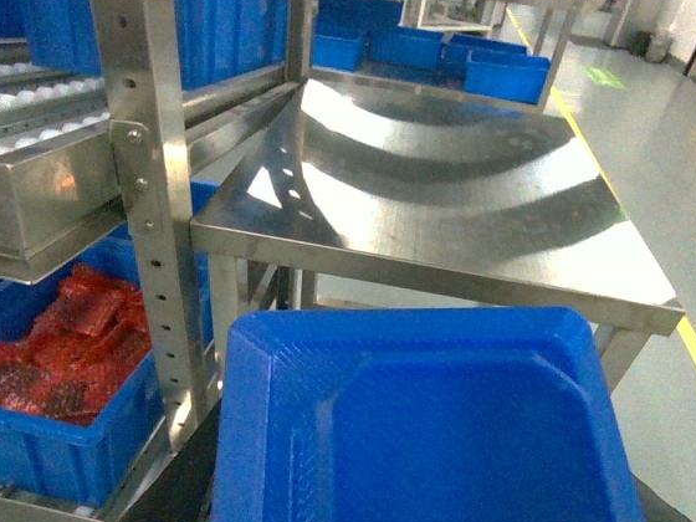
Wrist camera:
Does the steel rack post located at 153,211 appear closer to the camera than the roller track level located at 10,101 in this picture?
A. Yes
B. No
Answer: A.
Is the bottom shelf located at 10,515 nearer the camera than the spot at pixel 103,52 is?
A. Yes
B. No
Answer: B.
Is the spot at pixel 9,390 less than 100 cm from the camera?
A. Yes
B. No
Answer: A.
Which sits in front relative to the camera, the spot at pixel 49,315 or the spot at pixel 118,419?
A. the spot at pixel 118,419
B. the spot at pixel 49,315
Answer: A.
How far is the steel rack post located at 153,211 located from the spot at pixel 49,315?
A. 59 cm
B. 93 cm
C. 37 cm
D. 24 cm
Answer: A.
is the spot at pixel 361,162 nearer to camera compared to the spot at pixel 20,193
A. Yes
B. No
Answer: B.
